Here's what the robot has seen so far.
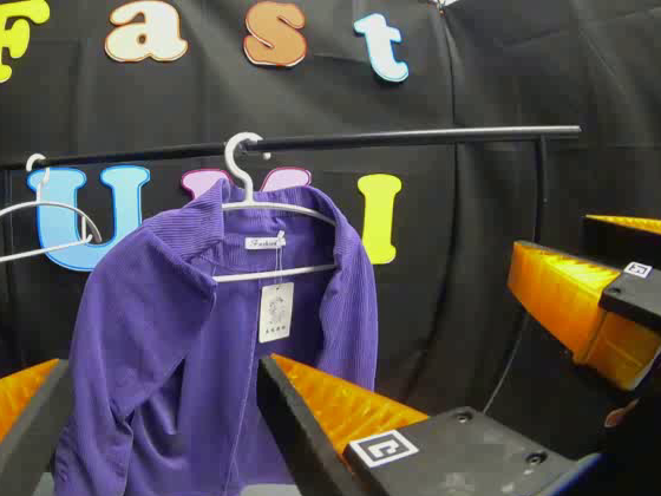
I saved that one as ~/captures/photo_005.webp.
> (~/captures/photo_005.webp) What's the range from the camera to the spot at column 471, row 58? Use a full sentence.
In camera coordinates, the spot at column 471, row 58 has a depth of 107.3 cm.
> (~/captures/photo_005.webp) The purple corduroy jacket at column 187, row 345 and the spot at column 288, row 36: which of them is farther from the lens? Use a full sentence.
When the purple corduroy jacket at column 187, row 345 and the spot at column 288, row 36 are compared by camera distance, the farther is the spot at column 288, row 36.
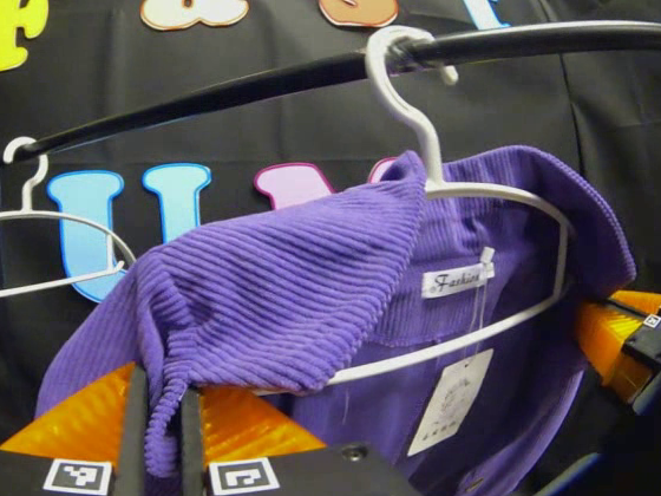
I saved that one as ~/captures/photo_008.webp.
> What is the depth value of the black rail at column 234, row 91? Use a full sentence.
The black rail at column 234, row 91 is at a depth of 20.3 cm.
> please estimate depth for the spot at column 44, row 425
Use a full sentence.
The spot at column 44, row 425 appears at a camera distance of 7.4 cm.
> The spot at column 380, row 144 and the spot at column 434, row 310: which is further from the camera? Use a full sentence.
Between the spot at column 434, row 310 and the spot at column 380, row 144, the one that lies farther from the camera is the spot at column 380, row 144.
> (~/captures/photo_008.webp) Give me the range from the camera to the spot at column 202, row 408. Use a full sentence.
The estimated depth of the spot at column 202, row 408 from the camera is 10.4 cm.
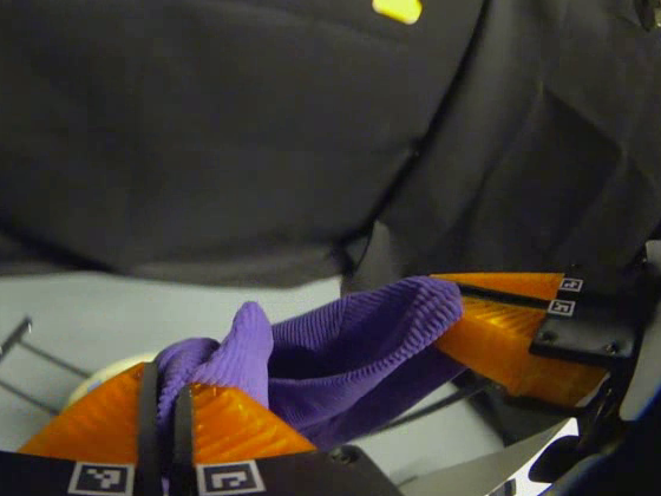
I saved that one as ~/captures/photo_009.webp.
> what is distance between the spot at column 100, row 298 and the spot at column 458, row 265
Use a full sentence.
Between the spot at column 100, row 298 and the spot at column 458, row 265, the distance is 100.1 cm.
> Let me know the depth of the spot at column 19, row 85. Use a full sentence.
The scene depth at the spot at column 19, row 85 is 39.9 cm.
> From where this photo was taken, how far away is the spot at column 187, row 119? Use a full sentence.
The camera sees the spot at column 187, row 119 at a depth of 61.3 cm.
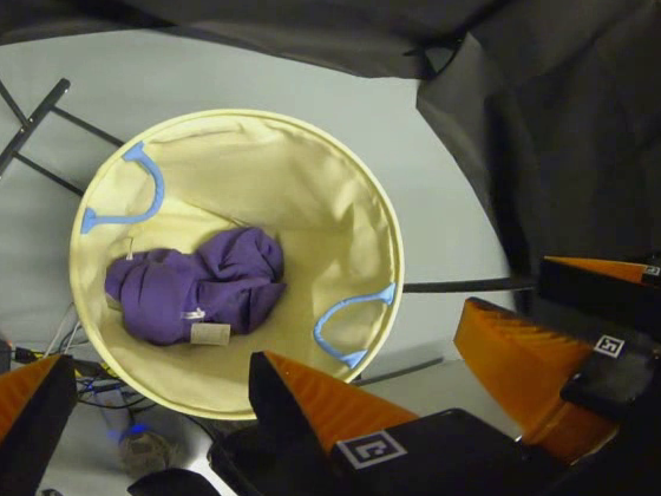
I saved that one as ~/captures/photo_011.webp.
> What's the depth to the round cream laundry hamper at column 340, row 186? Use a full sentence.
The depth of the round cream laundry hamper at column 340, row 186 is 22.8 cm.
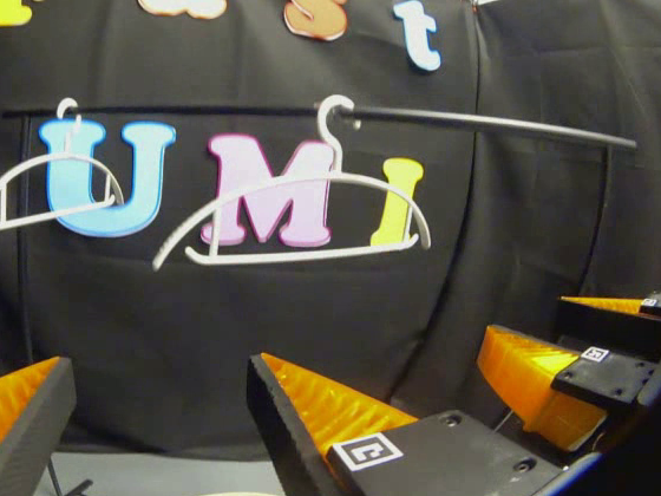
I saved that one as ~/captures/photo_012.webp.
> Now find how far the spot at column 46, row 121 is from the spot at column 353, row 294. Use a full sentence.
The direct distance between the spot at column 353, row 294 and the spot at column 46, row 121 works out to 77.1 cm.
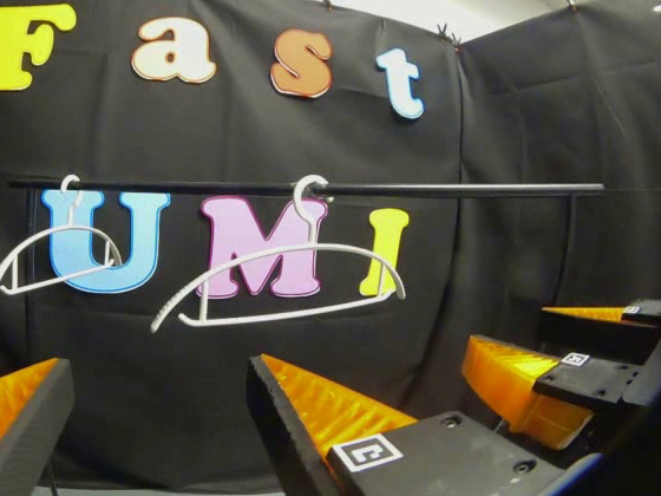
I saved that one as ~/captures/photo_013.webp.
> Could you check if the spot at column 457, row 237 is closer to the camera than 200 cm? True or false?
True.
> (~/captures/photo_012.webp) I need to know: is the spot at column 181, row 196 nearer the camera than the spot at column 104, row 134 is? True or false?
False.
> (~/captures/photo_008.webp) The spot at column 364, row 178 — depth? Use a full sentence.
From where the picture was taken, the spot at column 364, row 178 is about 72.0 cm away.
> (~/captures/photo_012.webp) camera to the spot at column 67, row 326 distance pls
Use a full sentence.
Looking through the camera, the spot at column 67, row 326 is about 60.2 cm away.
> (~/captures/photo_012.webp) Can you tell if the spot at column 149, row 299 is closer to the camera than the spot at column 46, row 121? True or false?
False.
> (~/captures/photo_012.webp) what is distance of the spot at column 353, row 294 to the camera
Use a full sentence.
The spot at column 353, row 294 has a depth from the camera of 88.4 cm.
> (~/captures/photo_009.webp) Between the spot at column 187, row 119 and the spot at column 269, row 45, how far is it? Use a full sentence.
Measured point to point, the spot at column 269, row 45 and the spot at column 187, row 119 are 22.1 cm apart.
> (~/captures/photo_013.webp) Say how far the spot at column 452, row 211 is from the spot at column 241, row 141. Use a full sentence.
Measured point to point, the spot at column 452, row 211 and the spot at column 241, row 141 are 63.9 cm apart.
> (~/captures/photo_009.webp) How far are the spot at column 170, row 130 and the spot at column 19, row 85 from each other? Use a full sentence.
A straight line from the spot at column 170, row 130 to the spot at column 19, row 85 would be 29.7 cm long.
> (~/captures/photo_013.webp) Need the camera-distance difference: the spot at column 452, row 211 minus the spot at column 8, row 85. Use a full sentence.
The spot at column 452, row 211 is farther from the camera than the spot at column 8, row 85 by 57.0 cm.
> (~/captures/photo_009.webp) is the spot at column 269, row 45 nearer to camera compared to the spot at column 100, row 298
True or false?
True.
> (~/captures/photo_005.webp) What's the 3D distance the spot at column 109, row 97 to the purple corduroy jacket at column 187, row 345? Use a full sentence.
Measured point to point, the spot at column 109, row 97 and the purple corduroy jacket at column 187, row 345 are 76.6 cm apart.
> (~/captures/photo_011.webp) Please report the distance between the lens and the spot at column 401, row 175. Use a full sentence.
The depth of the spot at column 401, row 175 is 44.8 cm.
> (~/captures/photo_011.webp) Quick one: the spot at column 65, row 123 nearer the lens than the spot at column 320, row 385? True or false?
False.
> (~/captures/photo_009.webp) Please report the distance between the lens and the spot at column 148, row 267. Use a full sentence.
The spot at column 148, row 267 lies at roughly 87.5 cm from the camera.
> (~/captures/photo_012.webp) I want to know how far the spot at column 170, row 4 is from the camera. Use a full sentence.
From where the picture was taken, the spot at column 170, row 4 is about 54.9 cm away.
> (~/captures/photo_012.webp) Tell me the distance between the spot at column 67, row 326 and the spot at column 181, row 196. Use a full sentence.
In the real scene, the spot at column 67, row 326 and the spot at column 181, row 196 are separated by 38.0 cm, point to point.
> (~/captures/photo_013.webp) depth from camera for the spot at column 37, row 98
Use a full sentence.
The camera sees the spot at column 37, row 98 at a depth of 52.3 cm.
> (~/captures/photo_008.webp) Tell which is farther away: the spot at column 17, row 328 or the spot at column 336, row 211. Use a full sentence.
Depth comparison of the spot at column 17, row 328 and the spot at column 336, row 211: the farther is the spot at column 17, row 328.
